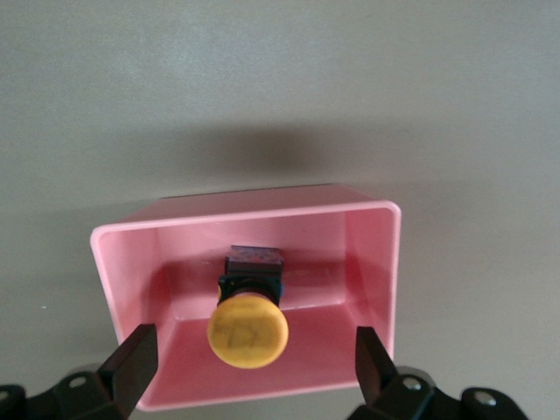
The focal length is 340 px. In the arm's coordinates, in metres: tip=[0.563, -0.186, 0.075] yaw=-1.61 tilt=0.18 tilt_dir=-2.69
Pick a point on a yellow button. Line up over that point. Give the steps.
Yellow button: at (248, 327)
Spot straight below the gripper: (259, 334)
Gap right in the image ≈ -0.005 m
Gap up in the image ≈ 0.006 m
Image right, in the arm's axes = (cos(yaw), sin(yaw)) = (cos(-1.61), sin(-1.61)) = (-0.039, -0.999)
Image up, in the arm's axes = (-sin(yaw), cos(yaw)) = (0.999, -0.039)
Move = gap right × image right + gap up × image up = -0.005 × (-0.039, -0.999) + 0.006 × (0.999, -0.039) = (0.006, 0.005) m
Target = tip + move = (0.563, -0.186) + (0.006, 0.005) = (0.569, -0.181) m
Length of the move = √(0.006² + 0.005²) = 0.008 m
Lined up before the move (within 0.02 m)? 0.008 < 0.02, so yes
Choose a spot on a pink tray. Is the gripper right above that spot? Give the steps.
Pink tray: at (160, 257)
Spot straight below the gripper: (259, 334)
Gap right in the image ≈ -0.064 m
Gap up in the image ≈ 0.012 m
Image right, in the arm's axes = (cos(yaw), sin(yaw)) = (cos(-1.61), sin(-1.61)) = (-0.039, -0.999)
Image up, in the arm's axes = (-sin(yaw), cos(yaw)) = (0.999, -0.039)
Move = gap right × image right + gap up × image up = -0.064 × (-0.039, -0.999) + 0.012 × (0.999, -0.039) = (0.014, 0.063) m
Target = tip + move = (0.563, -0.186) + (0.014, 0.063) = (0.577, -0.123) m
Length of the move = √(0.014² + 0.063²) = 0.065 m
Lined up (within 0.02 m)? 0.065 ≥ 0.02, so no
